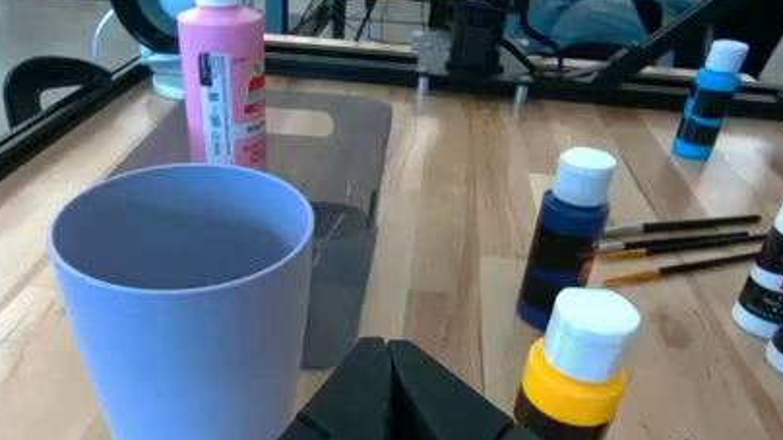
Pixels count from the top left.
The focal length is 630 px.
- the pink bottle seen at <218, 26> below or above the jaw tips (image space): Above
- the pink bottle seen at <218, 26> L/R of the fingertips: Left
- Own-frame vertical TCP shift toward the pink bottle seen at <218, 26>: Up
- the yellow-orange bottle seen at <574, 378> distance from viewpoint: 0.208 metres
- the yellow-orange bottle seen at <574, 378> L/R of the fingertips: Right
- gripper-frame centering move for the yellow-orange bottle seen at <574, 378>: 0.071 metres right; 0.050 metres down
